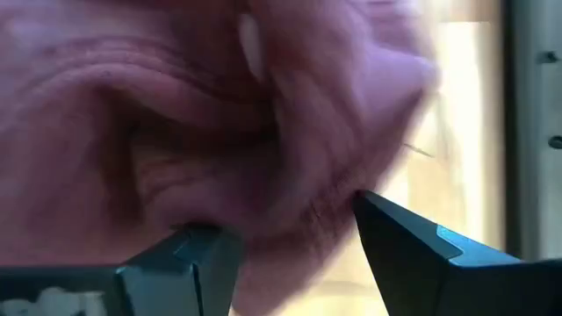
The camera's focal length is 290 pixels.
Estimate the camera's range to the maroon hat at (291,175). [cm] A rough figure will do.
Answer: 9
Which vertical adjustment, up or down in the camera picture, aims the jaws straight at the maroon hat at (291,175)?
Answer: up
